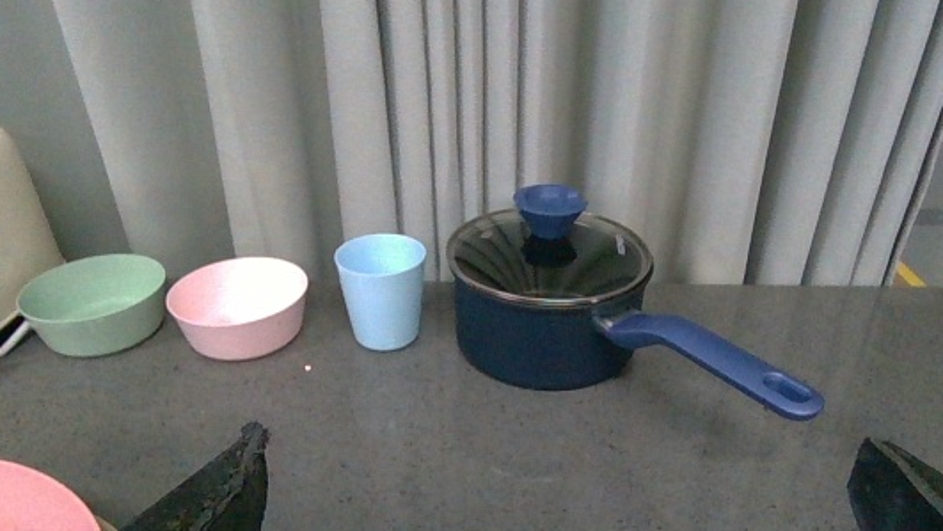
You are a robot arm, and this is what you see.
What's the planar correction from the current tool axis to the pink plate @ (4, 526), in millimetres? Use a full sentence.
It's 296 millimetres to the left and 252 millimetres down in the gripper's frame.
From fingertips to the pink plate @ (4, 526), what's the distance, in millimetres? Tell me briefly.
I estimate 442 millimetres.
